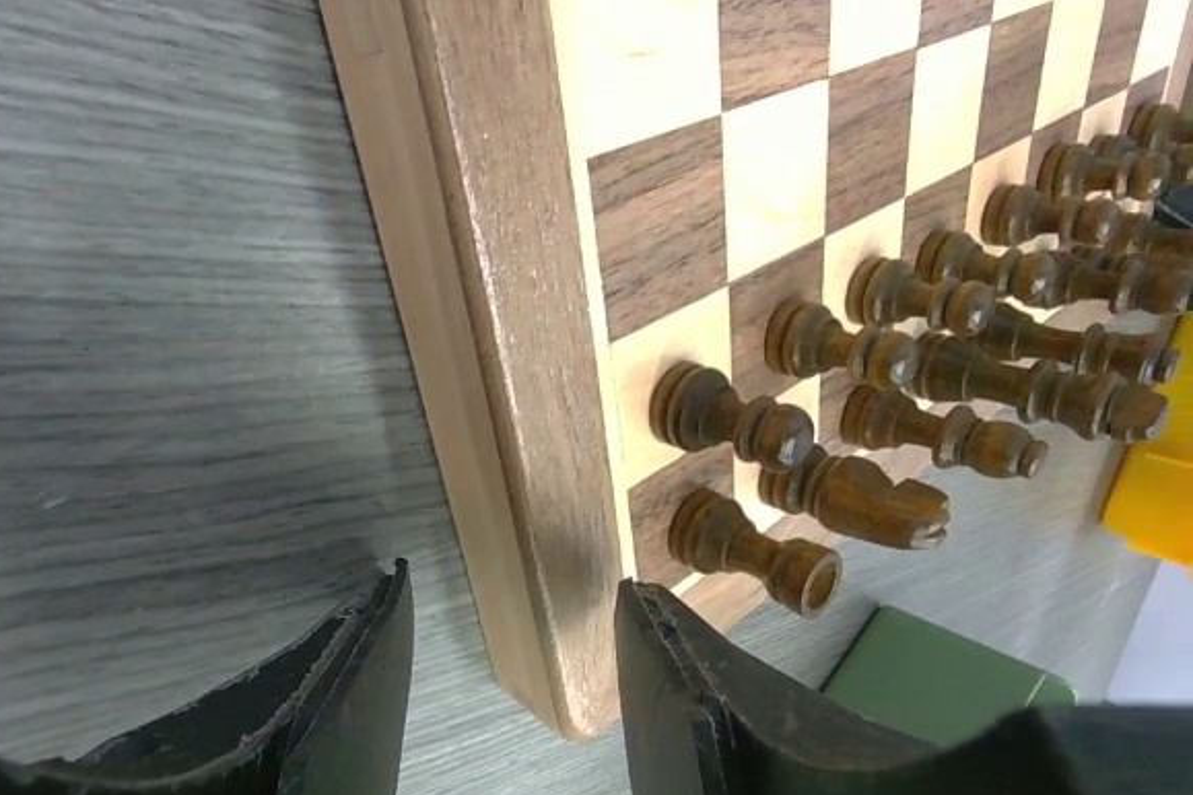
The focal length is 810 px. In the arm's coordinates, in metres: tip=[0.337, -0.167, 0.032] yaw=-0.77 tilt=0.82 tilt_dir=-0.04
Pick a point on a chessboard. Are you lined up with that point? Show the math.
Chessboard: pixel (608, 178)
Going straight down, the gripper lands at: (517, 595)
Error right in the image ≈ 0.011 m
Error up in the image ≈ 0.072 m
Image right, in the arm's axes = (cos(yaw), sin(yaw)) = (cos(-0.77), sin(-0.77)) = (0.718, -0.696)
Image up, in the arm's axes = (-sin(yaw), cos(yaw)) = (0.696, 0.718)
Move = error right × image right + error up × image up = 0.011 × (0.718, -0.696) + 0.072 × (0.696, 0.718) = (0.058, 0.044) m
Goal = tip + move = (0.337, -0.167) + (0.058, 0.044) = (0.395, -0.123) m
Distance to move = √(0.058² + 0.044²) = 0.073 m
Lined up (within 0.02 m)? 0.073 ≥ 0.02, so no
